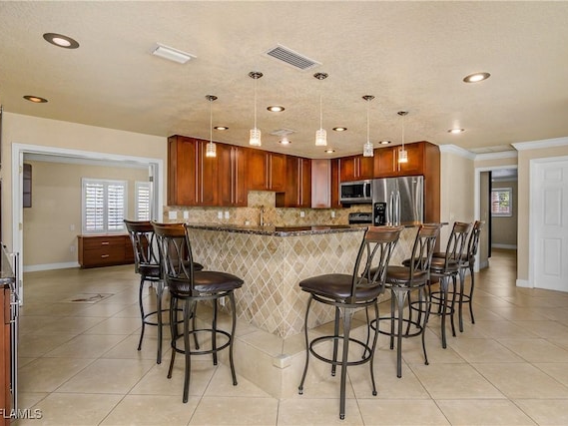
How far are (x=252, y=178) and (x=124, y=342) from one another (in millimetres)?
3435

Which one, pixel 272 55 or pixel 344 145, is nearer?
pixel 272 55

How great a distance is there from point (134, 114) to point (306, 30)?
267cm

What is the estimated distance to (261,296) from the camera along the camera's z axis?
9.14 feet

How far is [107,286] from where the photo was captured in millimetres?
5323

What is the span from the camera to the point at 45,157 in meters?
6.63

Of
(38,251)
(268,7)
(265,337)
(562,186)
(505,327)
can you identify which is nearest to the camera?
(268,7)

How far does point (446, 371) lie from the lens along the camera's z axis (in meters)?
2.50

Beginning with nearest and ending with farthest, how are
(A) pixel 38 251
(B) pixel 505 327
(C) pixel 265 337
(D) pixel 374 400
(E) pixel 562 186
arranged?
1. (D) pixel 374 400
2. (C) pixel 265 337
3. (B) pixel 505 327
4. (E) pixel 562 186
5. (A) pixel 38 251

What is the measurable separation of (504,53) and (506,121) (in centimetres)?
209

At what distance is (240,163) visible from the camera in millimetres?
5690

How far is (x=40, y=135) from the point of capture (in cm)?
412

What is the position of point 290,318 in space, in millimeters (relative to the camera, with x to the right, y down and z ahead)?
(58, 848, 2630)

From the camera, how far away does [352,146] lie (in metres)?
5.57

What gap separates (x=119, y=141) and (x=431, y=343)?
466 centimetres

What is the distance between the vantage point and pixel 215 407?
2.09 m

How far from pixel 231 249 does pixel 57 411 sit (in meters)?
1.63

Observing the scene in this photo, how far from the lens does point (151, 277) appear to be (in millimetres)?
3014

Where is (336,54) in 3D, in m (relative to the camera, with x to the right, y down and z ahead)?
(0.38, -1.13, 2.32)

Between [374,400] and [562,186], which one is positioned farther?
[562,186]

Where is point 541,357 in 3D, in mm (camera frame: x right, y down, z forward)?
(2179, 1224, 2716)

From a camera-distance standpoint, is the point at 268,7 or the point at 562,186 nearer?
the point at 268,7

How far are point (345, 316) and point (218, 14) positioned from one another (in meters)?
1.93
